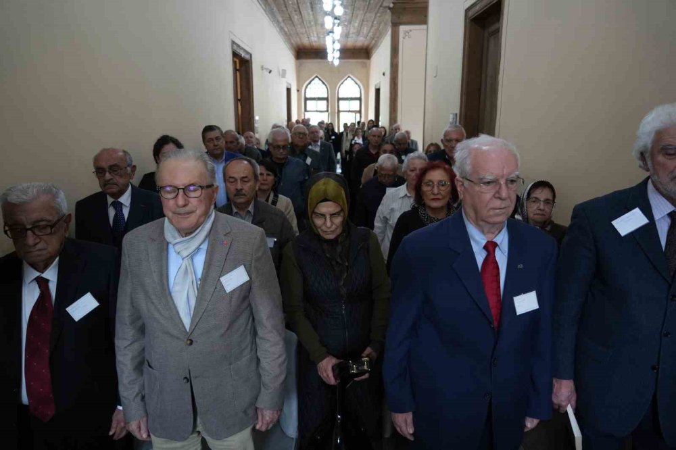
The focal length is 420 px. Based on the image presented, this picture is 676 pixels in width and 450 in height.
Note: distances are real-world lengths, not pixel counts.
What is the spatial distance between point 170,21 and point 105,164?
2899 millimetres

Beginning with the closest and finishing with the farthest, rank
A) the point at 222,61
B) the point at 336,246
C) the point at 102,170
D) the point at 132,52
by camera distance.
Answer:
the point at 336,246
the point at 102,170
the point at 132,52
the point at 222,61

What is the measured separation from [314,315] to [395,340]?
61 centimetres

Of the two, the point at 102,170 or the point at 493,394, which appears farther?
the point at 102,170

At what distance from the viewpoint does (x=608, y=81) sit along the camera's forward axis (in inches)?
105

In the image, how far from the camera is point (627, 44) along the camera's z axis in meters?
2.49

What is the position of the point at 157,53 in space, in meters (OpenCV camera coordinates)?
(-1.95, -1.85, 4.49)

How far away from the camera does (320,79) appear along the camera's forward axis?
21.2 metres

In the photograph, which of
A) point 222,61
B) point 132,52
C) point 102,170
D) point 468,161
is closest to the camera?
point 468,161

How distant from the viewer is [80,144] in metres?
3.14

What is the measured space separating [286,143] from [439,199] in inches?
99.4

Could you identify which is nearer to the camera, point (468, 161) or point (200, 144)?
point (468, 161)

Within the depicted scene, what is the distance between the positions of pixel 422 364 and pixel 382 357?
608 mm

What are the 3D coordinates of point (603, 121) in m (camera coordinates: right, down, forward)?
(1.72, -0.67, 2.71)

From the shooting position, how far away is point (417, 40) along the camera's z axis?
11.3 metres

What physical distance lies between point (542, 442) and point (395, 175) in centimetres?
256

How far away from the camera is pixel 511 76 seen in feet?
13.2

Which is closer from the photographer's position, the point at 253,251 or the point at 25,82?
the point at 253,251

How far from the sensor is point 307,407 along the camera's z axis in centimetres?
218

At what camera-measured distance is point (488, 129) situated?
4.86 meters

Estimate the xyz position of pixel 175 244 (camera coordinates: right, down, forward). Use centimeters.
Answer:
(-64, 8, 163)

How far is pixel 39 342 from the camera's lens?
175 centimetres

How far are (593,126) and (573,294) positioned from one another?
1643mm
